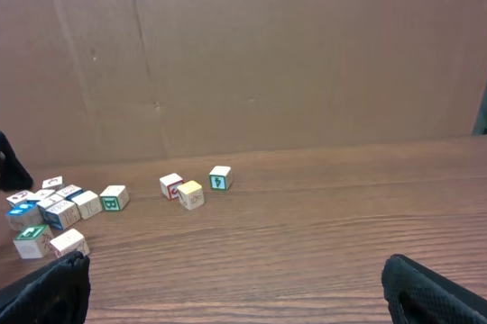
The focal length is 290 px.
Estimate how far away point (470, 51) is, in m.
0.548
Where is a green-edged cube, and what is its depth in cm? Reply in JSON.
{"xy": [221, 174], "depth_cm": 49.0}
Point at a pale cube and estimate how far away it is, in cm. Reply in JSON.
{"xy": [32, 239], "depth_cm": 38.0}
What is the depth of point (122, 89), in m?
0.577
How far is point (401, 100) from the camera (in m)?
0.590
